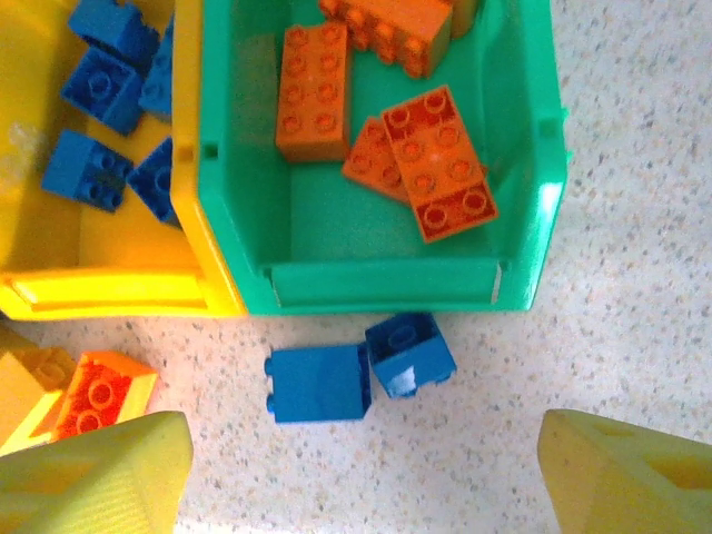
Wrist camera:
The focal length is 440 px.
What's the range from the camera to the point at (239,67)?
Answer: 16.3 centimeters
Which of the two, the point at (127,209) or the point at (16,265), is further from the camera?
Answer: the point at (127,209)
Which is nearest the camera out of the point at (288,307) and the point at (247,501)?
Answer: the point at (288,307)
